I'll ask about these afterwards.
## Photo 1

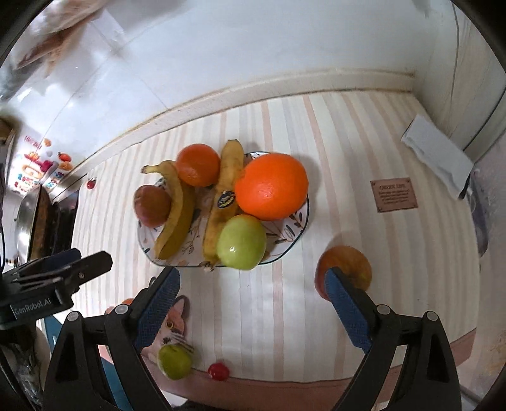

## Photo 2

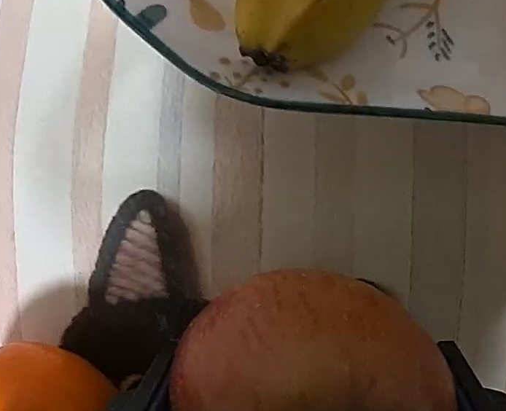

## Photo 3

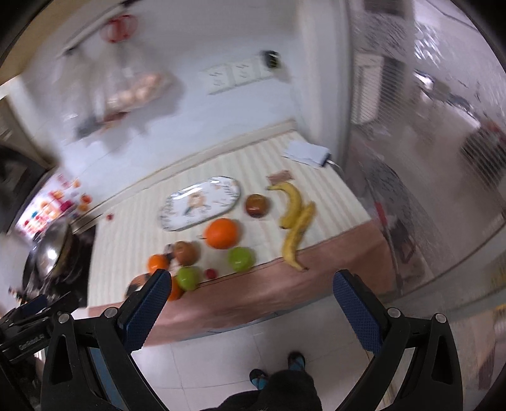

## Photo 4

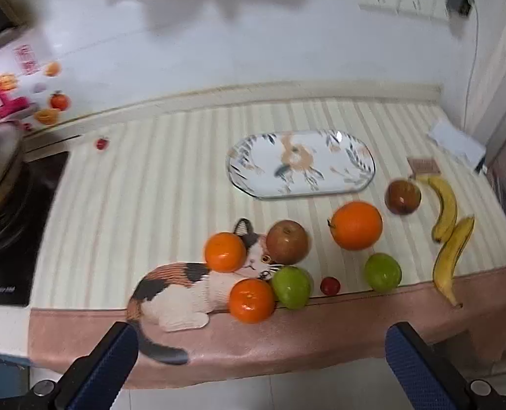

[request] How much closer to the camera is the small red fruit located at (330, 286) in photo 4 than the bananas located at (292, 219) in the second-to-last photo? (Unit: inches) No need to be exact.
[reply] 5 inches
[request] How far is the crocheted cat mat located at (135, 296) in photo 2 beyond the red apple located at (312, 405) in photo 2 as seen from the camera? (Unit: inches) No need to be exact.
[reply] about 2 inches
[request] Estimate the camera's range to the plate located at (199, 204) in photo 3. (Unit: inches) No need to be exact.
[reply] about 24 inches
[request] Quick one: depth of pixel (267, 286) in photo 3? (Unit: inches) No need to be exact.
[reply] about 17 inches
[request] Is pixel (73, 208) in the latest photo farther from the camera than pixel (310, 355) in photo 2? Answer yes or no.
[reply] yes
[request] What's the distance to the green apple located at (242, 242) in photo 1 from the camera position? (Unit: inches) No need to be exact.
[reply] about 8 inches
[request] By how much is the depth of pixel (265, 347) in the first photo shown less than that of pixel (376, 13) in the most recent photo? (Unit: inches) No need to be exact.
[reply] 12 inches
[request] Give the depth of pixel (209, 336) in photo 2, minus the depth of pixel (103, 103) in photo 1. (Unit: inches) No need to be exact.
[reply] -8 inches
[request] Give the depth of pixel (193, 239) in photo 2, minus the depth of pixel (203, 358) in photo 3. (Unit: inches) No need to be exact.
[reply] -34 inches
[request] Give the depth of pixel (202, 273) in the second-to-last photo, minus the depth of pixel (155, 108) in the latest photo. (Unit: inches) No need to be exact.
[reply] -8 inches
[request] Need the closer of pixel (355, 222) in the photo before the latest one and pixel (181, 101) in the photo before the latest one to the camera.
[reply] pixel (355, 222) in the photo before the latest one
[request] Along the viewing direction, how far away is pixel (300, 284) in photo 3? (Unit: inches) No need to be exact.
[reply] about 17 inches
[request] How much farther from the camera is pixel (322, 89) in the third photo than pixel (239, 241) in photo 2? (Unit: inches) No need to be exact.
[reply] 15 inches
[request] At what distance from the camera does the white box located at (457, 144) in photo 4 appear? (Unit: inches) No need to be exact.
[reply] about 23 inches
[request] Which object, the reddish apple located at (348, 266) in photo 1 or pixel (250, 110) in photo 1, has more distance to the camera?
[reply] pixel (250, 110) in photo 1
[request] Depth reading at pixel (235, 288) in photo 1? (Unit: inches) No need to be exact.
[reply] about 10 inches
